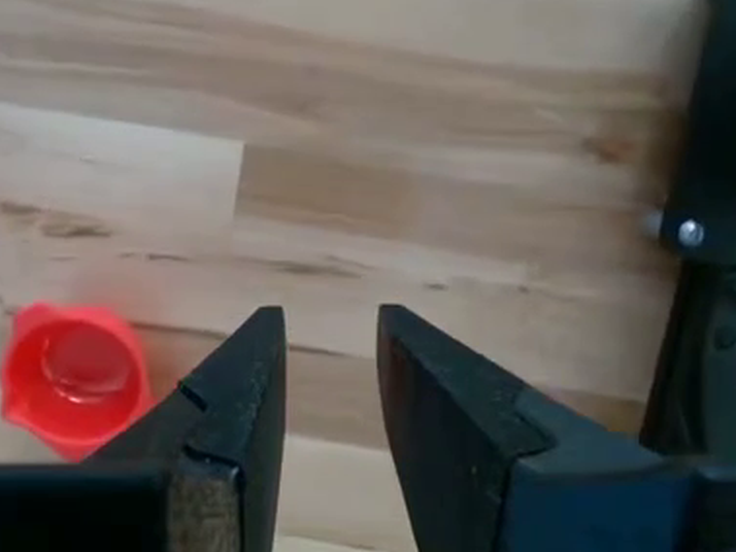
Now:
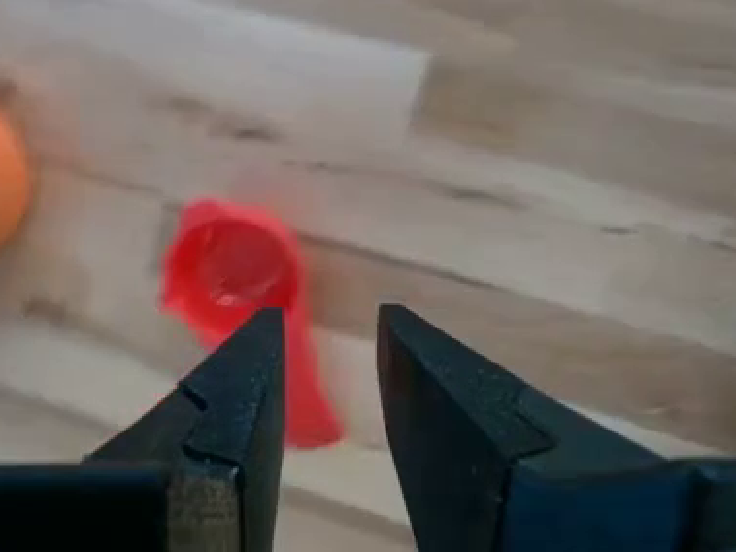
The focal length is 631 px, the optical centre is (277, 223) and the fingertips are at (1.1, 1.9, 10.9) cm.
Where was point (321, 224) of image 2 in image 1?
[162, 312]
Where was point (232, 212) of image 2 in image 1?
[66, 313]
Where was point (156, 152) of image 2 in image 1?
out of view
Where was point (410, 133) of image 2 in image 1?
[236, 216]
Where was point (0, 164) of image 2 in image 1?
out of view
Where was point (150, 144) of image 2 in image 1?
out of view
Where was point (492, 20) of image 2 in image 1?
[297, 107]
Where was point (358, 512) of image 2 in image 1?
out of view
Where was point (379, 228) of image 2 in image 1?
[218, 310]
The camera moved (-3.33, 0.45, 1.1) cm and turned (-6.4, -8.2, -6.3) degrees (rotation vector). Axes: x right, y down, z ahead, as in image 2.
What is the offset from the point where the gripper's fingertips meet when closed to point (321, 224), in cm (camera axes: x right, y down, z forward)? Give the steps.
Match in image 1: (162, 312)
Lens distortion: small
Corrected for the turn = (162, 312) rotated by (6.4, 8.2, 6.3) degrees = (249, 232)
Shift in x = 249 − 321 = -72 px
Pixels from centre = 249 − 277 = -28 px
Depth = (focal length × move right − pixels from centre × move ahead) ÷ shift = (631 × (-3.33) − (-28) × 1.1) ÷ (-72) = (-2101.23 − (-30.8)) ÷ (-72) = -2070.43 ÷ (-72) = 28.8 cm
Right of the camera = (x − centre x) × depth ÷ focal length = (321 − 277) × 28.8 ÷ 631 = 2.0 cm
Down from the camera = (y − centre y) × depth ÷ focal length = (224 − 223) × 28.8 ÷ 631 = 0.0 cm
From the fingertips = (right, down, depth) − fingertips = (2.0, 0.0, 28.8) − (1.1, 1.9, 10.9) = (0.9, -1.9, 17.9) cm
Between the fingers? no
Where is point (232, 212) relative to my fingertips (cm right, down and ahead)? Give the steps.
Match in image 1: (66, 313)
Lens distortion: small
Corrected for the turn = (66, 313) rotated by (6.4, 8.2, 6.3) degrees = (159, 222)
Shift in x = 159 − 232 = -73 px
Pixels from centre = 159 − 277 = -118 px
Depth = (focal length × move right − pixels from centre × move ahead) ÷ shift = (631 × (-3.33) − (-118) × 1.1) ÷ (-73) = (-2101.23 − (-129.8)) ÷ (-73) = -1971.43 ÷ (-73) = 27.0 cm
Right of the camera = (x − centre x) × depth ÷ focal length = (232 − 277) × 27.0 ÷ 631 = -1.9 cm
Down from the camera = (y − centre y) × depth ÷ focal length = (212 − 223) × 27.0 ÷ 631 = -0.5 cm
From the fingertips = (right, down, depth) − fingertips = (-1.9, -0.5, 27.0) − (1.1, 1.9, 10.9) = (-3.0, -2.4, 16.1) cm
Between the fingers? no
